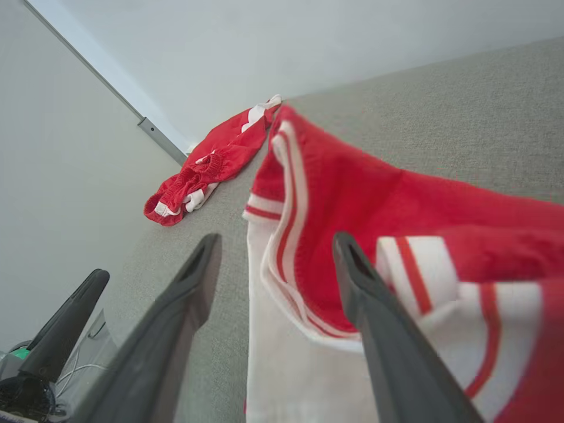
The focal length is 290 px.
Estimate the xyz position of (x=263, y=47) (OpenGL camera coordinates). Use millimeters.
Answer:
(-40, 353, -614)

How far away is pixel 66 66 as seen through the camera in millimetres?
861

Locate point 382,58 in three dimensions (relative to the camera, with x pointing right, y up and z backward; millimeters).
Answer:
(179, 274, -508)

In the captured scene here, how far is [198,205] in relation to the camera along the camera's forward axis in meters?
0.411

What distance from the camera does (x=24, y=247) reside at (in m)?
0.831

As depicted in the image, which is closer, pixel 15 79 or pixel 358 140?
pixel 358 140

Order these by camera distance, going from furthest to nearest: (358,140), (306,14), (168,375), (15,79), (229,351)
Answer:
(15,79) > (306,14) > (358,140) > (229,351) > (168,375)

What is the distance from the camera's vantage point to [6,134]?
0.780 meters

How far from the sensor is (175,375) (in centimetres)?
6.8

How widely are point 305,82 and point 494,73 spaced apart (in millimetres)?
427

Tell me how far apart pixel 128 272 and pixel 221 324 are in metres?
0.265

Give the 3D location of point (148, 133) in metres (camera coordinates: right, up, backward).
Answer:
(-0.486, 0.286, -1.050)

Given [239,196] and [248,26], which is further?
[248,26]

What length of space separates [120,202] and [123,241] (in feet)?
0.448

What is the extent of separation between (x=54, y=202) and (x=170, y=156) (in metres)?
0.407

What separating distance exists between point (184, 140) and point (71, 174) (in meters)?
0.390

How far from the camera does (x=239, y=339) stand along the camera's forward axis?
249mm

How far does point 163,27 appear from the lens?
70.2cm

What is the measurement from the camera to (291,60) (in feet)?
1.989

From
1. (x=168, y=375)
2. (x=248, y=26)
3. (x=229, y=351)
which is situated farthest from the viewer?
(x=248, y=26)

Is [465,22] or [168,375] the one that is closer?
[168,375]

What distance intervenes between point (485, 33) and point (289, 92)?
391 mm

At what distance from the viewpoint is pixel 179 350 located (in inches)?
2.74
